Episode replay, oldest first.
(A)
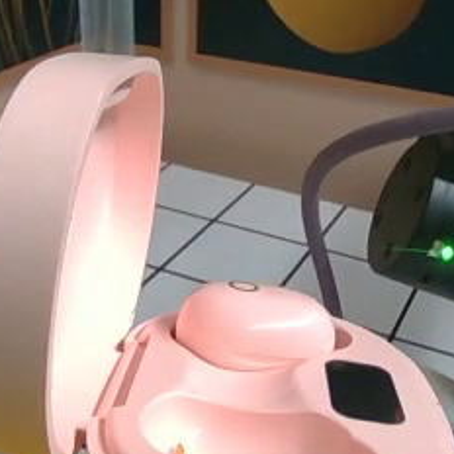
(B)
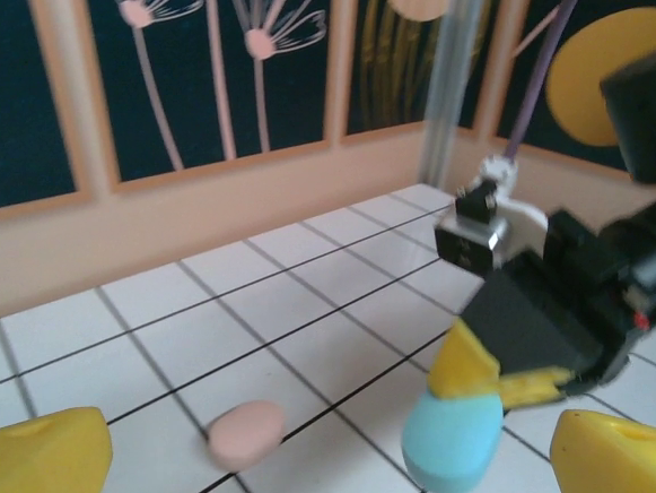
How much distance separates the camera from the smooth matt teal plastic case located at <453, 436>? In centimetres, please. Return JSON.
{"answer_cm": 20.3}
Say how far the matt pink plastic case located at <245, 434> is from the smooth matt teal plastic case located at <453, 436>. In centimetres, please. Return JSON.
{"answer_cm": 18.3}
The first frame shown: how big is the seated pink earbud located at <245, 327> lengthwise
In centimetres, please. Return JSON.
{"answer_cm": 2.1}
